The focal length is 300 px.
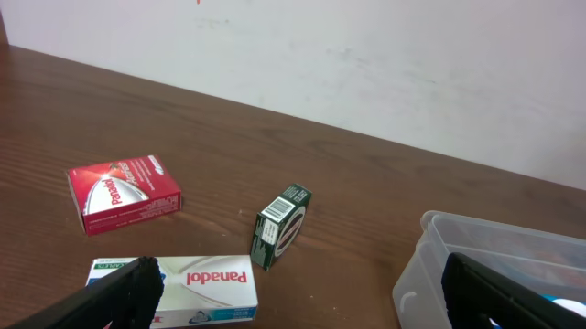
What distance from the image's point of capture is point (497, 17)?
0.498 m

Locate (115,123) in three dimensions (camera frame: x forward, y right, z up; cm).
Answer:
(43.4, -26.4, 6.1)

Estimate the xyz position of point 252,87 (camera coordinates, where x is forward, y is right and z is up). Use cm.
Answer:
(58.5, -8.5, 15.4)

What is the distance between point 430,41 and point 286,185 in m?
0.371

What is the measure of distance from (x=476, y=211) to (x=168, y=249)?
1.502ft

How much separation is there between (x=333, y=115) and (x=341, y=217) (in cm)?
28.2

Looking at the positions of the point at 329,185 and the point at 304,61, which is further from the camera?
the point at 304,61

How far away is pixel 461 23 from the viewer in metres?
0.505

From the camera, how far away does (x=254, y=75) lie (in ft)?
1.879

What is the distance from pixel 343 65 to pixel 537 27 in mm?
330

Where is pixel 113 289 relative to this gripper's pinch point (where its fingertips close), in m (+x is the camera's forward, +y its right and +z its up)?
(-0.023, -0.044, 0.003)

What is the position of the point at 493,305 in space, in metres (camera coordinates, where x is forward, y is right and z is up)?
(0.071, 0.048, -0.034)

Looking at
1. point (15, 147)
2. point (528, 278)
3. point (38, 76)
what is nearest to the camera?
point (528, 278)

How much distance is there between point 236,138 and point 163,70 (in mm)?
234

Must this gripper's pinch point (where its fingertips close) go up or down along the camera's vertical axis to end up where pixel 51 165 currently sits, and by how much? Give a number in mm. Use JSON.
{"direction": "up", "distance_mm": 33}

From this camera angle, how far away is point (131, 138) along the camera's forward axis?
1.358ft

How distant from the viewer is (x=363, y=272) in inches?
12.45

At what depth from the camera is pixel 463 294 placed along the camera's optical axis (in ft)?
0.274

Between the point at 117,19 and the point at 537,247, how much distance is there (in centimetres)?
69.6

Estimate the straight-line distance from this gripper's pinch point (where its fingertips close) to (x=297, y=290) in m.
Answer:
0.201

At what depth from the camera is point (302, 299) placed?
27.2 centimetres

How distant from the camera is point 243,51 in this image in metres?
0.550

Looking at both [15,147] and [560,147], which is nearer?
[15,147]

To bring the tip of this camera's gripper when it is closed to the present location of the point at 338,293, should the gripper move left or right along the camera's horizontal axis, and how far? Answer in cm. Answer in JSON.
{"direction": "right", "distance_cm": 4.2}

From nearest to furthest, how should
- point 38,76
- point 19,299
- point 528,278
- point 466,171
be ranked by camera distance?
1. point 19,299
2. point 528,278
3. point 38,76
4. point 466,171

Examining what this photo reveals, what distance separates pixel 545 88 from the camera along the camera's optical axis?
554 millimetres
